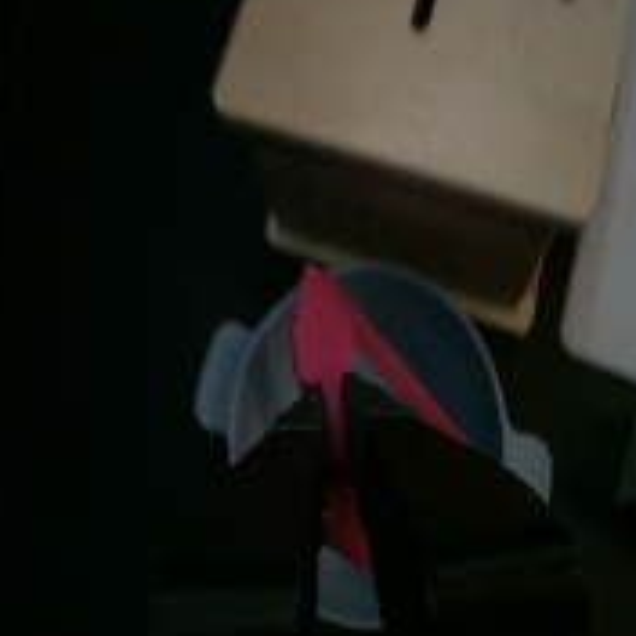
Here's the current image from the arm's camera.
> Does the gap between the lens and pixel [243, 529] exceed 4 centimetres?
Yep
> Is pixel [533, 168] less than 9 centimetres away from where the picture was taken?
Nope
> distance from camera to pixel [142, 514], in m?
0.298 metres
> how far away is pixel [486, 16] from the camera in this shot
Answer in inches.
9.9 inches
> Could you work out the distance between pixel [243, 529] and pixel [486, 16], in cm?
22.9 centimetres
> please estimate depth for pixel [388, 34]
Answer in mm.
254 millimetres
